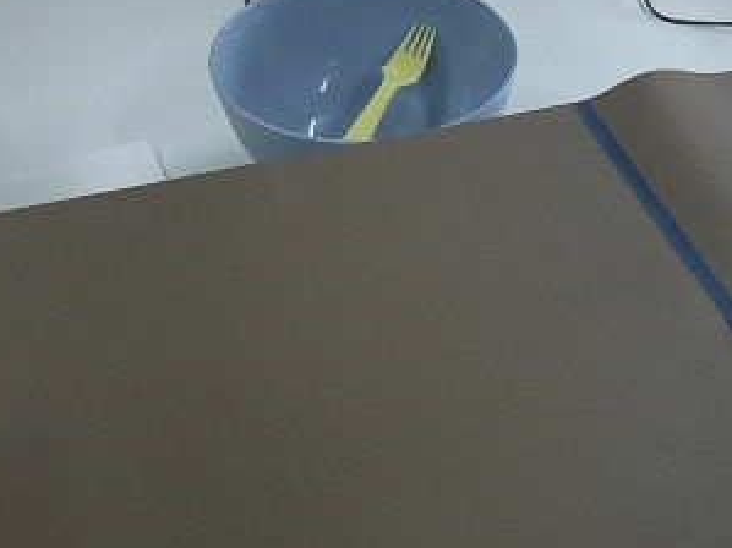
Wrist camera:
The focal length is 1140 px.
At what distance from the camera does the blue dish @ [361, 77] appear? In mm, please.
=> around 792 millimeters
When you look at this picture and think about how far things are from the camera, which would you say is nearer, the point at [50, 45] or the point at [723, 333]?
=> the point at [723, 333]
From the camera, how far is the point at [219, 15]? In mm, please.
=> around 945 millimeters
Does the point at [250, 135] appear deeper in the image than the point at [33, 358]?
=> yep
